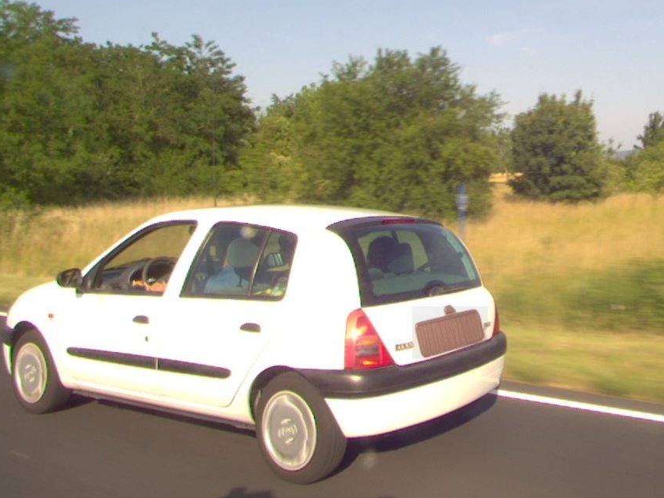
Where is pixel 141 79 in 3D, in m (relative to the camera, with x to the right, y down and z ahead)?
(-12.85, -11.41, 55.81)

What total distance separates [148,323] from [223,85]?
58028mm

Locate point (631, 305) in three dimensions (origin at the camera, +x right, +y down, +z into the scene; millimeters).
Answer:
(4135, 788, 10136)

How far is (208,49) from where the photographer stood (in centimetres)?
6042

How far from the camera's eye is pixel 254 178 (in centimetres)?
1810

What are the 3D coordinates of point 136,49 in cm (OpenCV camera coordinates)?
(-1409, -1425, 5937)

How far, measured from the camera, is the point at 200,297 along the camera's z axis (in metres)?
5.00

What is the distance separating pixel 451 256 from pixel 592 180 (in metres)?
37.0

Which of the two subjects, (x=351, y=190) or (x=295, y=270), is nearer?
(x=295, y=270)

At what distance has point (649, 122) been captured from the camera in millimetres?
65900

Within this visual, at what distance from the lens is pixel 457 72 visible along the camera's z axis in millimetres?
28824

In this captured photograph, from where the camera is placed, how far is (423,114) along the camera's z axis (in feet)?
94.5

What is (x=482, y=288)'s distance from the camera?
3.55m

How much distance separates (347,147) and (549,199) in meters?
15.1

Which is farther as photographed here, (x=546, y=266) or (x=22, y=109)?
(x=22, y=109)

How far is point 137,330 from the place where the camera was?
497cm

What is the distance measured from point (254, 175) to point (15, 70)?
718 inches

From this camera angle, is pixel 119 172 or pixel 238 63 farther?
pixel 238 63

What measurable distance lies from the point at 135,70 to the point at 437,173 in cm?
3323

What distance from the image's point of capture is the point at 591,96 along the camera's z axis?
129ft

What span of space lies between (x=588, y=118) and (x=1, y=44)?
26944 mm

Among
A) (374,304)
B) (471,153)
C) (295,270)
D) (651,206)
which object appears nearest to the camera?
(374,304)

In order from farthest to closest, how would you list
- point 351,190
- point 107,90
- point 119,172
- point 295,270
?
point 107,90 > point 119,172 > point 351,190 > point 295,270
